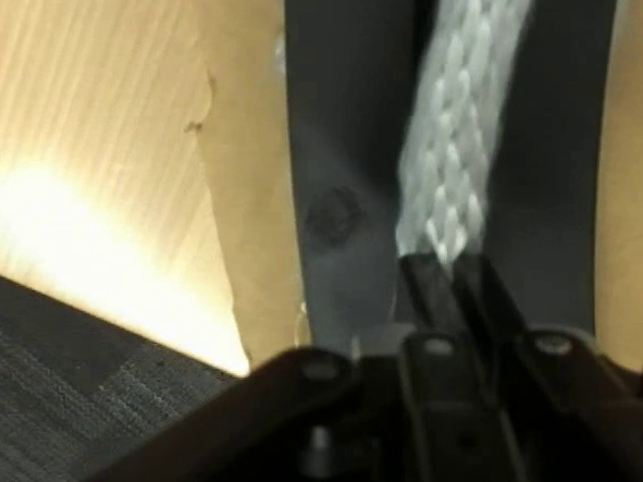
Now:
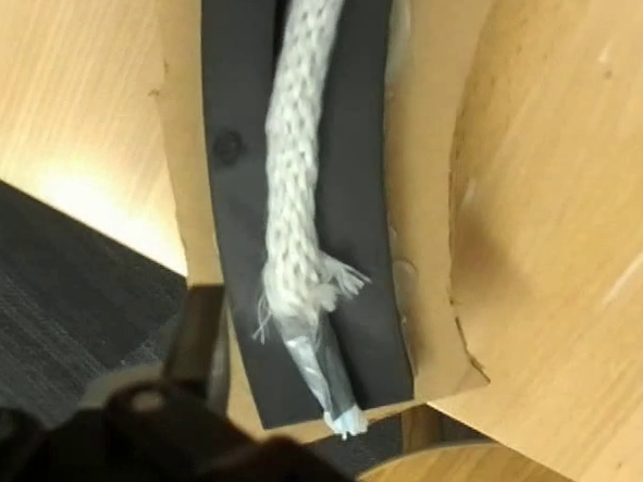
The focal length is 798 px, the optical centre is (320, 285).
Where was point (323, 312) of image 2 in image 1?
hidden
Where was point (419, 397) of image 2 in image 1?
out of view
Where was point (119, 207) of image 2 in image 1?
[129, 284]
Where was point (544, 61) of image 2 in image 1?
out of view
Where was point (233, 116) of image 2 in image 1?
[346, 166]
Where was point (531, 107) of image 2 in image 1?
out of view
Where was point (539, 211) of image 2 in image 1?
out of view
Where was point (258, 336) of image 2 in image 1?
out of view
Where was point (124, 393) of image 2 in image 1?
on the gripper
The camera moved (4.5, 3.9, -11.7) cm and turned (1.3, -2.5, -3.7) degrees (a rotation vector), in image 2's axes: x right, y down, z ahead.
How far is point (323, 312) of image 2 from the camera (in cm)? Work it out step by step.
In image 1: hidden, so can't triangulate
Estimated depth: about 29.4 cm
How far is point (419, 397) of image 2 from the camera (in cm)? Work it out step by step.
In image 1: out of view, so can't triangulate
Estimated depth: about 32.6 cm
